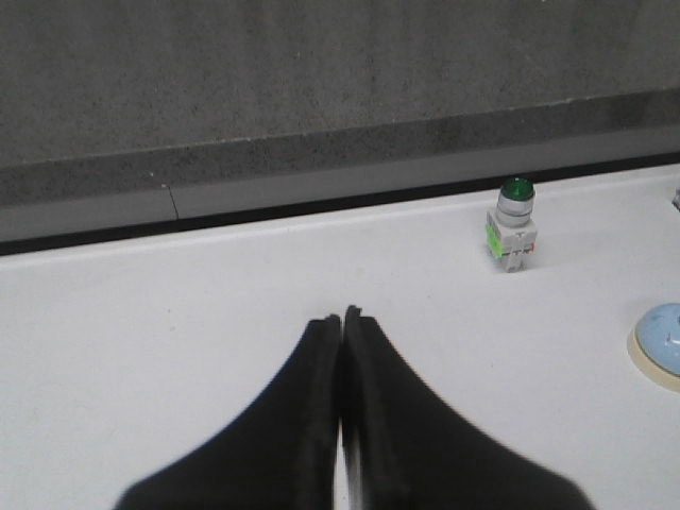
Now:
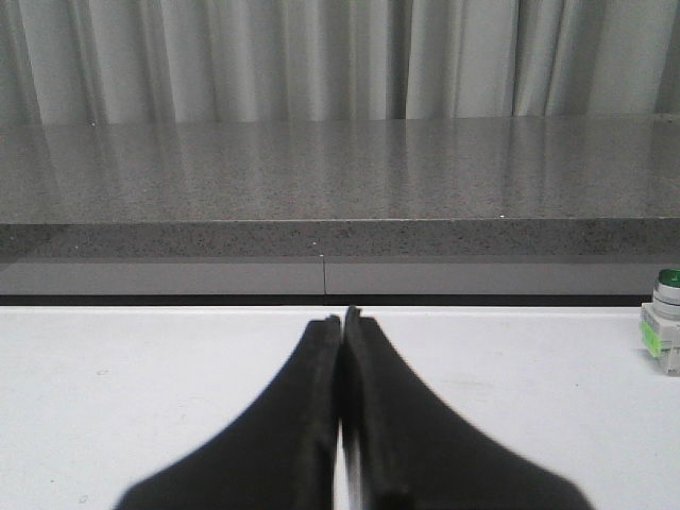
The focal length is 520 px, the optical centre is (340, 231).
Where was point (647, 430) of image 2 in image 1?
[487, 340]
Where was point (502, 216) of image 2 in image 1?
[355, 123]
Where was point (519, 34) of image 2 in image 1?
out of view
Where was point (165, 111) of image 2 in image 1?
out of view
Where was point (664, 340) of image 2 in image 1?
[505, 247]
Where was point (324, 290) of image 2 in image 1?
[175, 216]
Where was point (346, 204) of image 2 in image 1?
[183, 116]
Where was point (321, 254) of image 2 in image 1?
[162, 184]
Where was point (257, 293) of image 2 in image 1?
[99, 228]
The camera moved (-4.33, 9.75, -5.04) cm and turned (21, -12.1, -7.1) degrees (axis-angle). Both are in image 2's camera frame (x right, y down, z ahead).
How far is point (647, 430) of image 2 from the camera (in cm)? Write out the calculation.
Match in image 1: (487, 340)
Lens distortion: small
Corrected for the turn = (487, 340) rotated by (-21, 12.1, 7.1) degrees = (624, 623)
Disparity in y = 623 - 430 = 193 px
Pixels from centre = 623 - 231 = 392 px
Depth = (focal length · move down - pixels from centre · move ahead) / disparity = (520 · 9.75 - 392 · (-5.04)) / 193 = (5070 - (-1975.68)) / 193 = 7045.68 / 193 = 36.5 cm
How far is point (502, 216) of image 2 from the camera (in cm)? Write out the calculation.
Match in image 1: (355, 123)
Lens distortion: small
Corrected for the turn = (355, 123) rotated by (-21, 12.1, 7.1) degrees = (469, 326)
Disparity in y = 326 - 216 = 110 px
Pixels from centre = 326 - 231 = 95 px
Depth = (focal length · move down - pixels from centre · move ahead) / disparity = (520 · 9.75 - 95 · (-5.04)) / 110 = (5070 - (-478.8)) / 110 = 5548.8 / 110 = 50.4 cm
